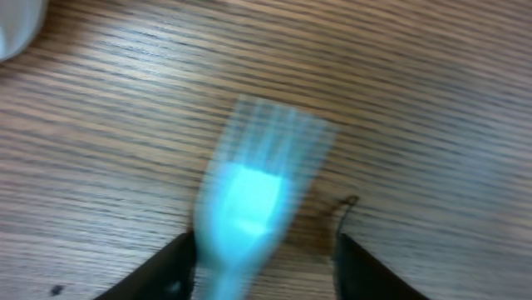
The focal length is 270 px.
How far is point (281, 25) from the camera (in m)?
0.084
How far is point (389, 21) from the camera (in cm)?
8.4
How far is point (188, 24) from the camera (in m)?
0.083
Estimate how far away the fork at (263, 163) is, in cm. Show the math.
Real span: about 6.4 cm
Endpoints: (211, 268), (292, 107)
Apparent span = sqrt((292 - 211)^2 + (268 - 107)^2) = 180 px
Distance = focal length * real span / apparent span = 270 * 6.4 / 180 = 9.6 cm
